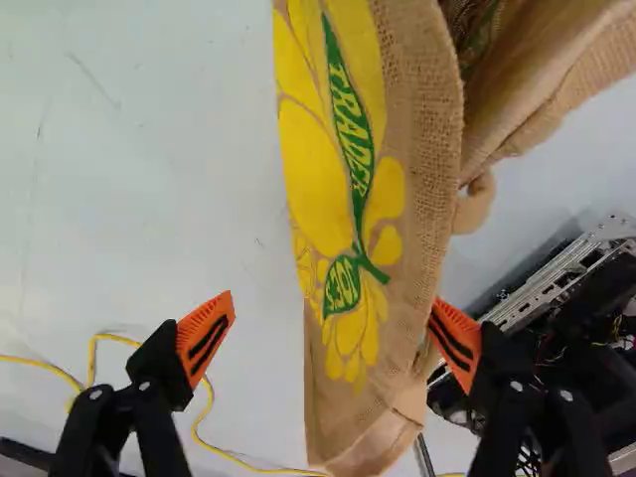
nearest pick (point (574, 255), point (318, 247)): Point (318, 247)
distance camera to point (588, 205): 433 millimeters
est. distance point (223, 75) to point (283, 226): 239 millimeters
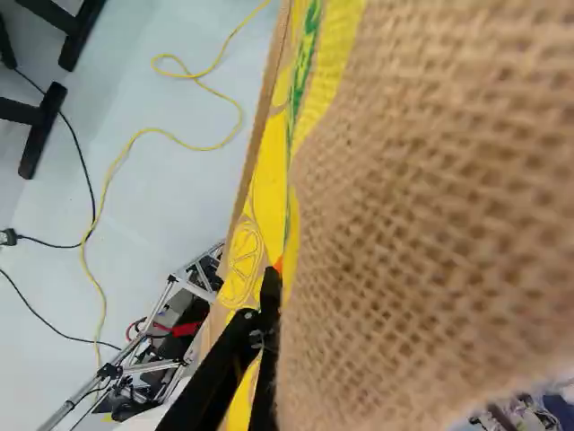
nearest pick (point (157, 344), point (247, 20)): Point (157, 344)
distance camera to point (186, 23): 1098 millimeters
est. distance point (117, 121) to point (186, 23): 646 millimeters
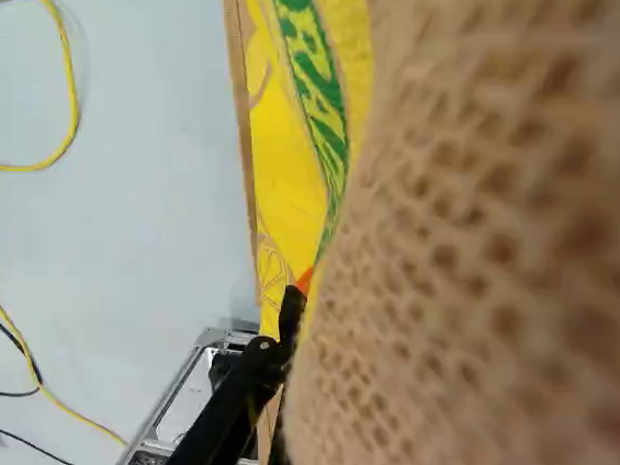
nearest pick (point (36, 439), point (76, 111)): Point (76, 111)
distance camera to point (94, 176): 615 millimeters
est. distance point (18, 208) to point (156, 236): 389 millimeters
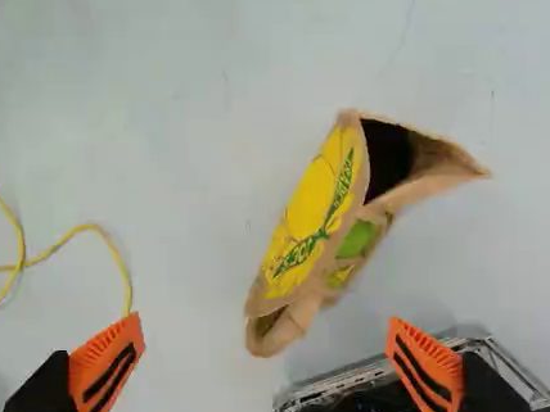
nearest pick (point (393, 295), point (28, 254)): Point (393, 295)
distance camera to point (58, 59): 848 millimeters
est. distance point (34, 230) to point (393, 295): 1070 millimeters
